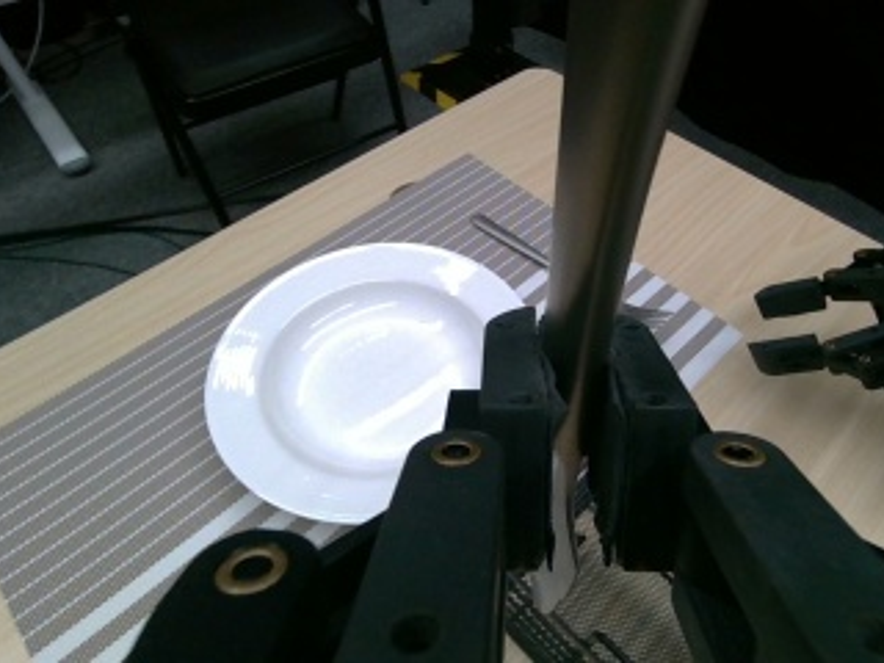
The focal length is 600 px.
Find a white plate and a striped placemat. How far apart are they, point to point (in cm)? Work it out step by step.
White plate: pixel (343, 374), depth ≈ 40.8 cm
Striped placemat: pixel (64, 468), depth ≈ 37.0 cm
Gap across the image ≈ 17.3 cm
Depth gap = 40.8 − 37.0 = 3.8 cm
Distance = √(gap across the image² + depth gap²) = √(17.3² + 3.8²) = 17.7 cm
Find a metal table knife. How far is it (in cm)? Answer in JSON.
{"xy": [611, 167], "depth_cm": 6.4}
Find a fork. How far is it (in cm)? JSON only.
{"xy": [523, 247], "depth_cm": 49.4}
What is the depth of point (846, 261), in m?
0.500
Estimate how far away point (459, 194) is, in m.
0.534
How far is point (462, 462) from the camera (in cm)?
6.9
